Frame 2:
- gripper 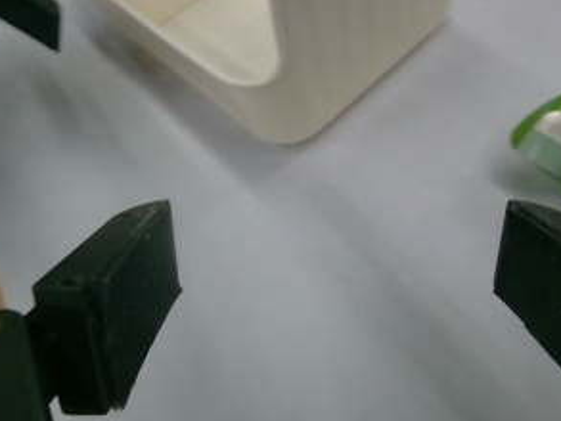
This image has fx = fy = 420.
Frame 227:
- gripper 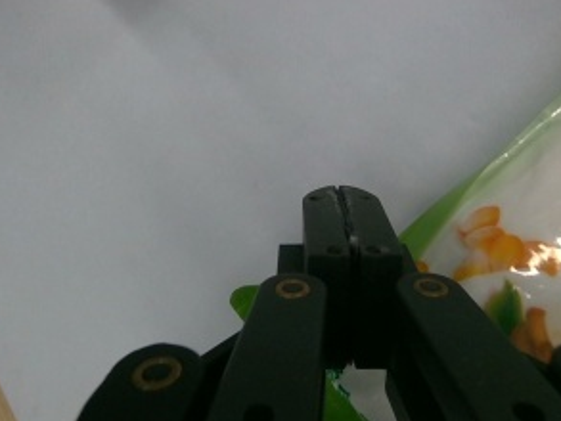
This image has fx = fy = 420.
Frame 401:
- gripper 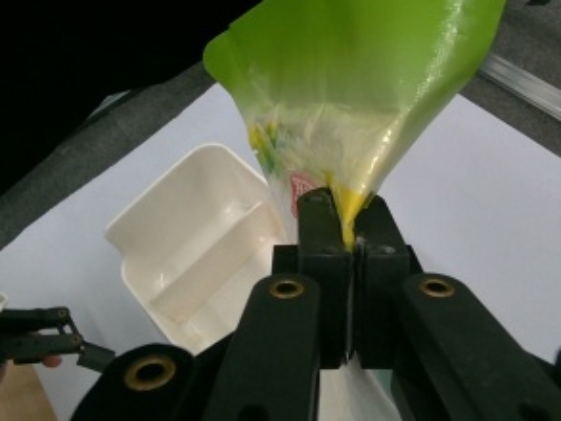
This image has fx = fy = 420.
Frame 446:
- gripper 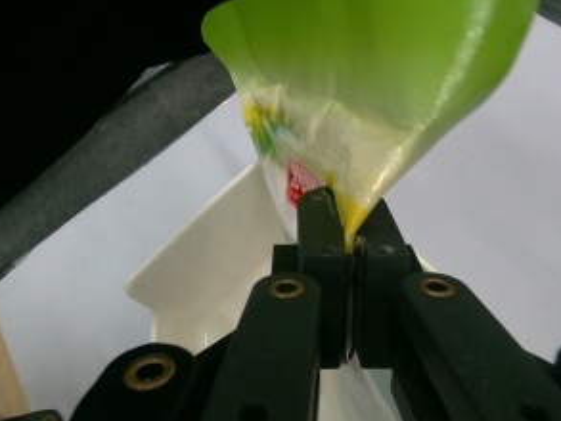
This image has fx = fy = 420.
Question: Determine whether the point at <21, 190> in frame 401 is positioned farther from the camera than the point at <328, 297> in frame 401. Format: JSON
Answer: {"value": true}

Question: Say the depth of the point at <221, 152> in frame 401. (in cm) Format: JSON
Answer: {"value_cm": 38.3}

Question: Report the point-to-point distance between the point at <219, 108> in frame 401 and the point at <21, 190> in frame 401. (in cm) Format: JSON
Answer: {"value_cm": 119.7}

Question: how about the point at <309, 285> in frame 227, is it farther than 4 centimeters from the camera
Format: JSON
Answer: {"value": true}

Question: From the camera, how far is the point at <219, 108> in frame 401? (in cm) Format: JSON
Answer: {"value_cm": 52.0}

